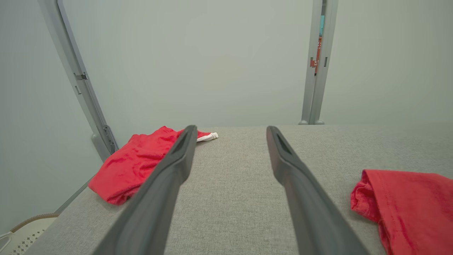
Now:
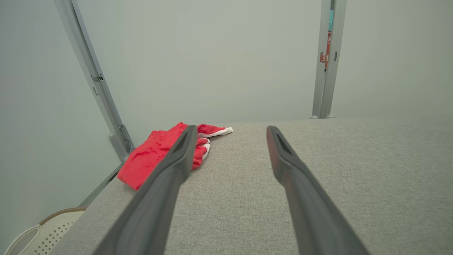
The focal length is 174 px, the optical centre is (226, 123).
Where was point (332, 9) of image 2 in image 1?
[323, 14]
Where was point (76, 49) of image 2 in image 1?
[57, 46]
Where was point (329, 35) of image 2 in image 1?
[319, 40]
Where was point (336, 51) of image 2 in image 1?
[326, 57]
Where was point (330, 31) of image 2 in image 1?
[321, 36]
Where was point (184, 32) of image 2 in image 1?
[172, 32]
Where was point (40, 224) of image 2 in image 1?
[12, 231]
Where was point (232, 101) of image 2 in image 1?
[221, 104]
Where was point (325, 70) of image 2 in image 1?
[314, 74]
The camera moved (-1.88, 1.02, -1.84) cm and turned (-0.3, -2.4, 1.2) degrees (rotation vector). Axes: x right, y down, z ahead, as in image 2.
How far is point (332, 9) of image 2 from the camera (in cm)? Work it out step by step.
Match in image 1: (323, 14)
Lens distortion: small
Without the rotation = (323, 14) rotated by (0.3, 2.4, -1.2) degrees = (331, 8)
Parallax in x = 331 - 332 = -1 px, too small to triangulate
Depth ~ 59.8 cm
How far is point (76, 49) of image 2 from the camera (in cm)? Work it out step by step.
Match in image 1: (57, 46)
Lens distortion: too large to triangulate
Depth ~ 65.2 cm
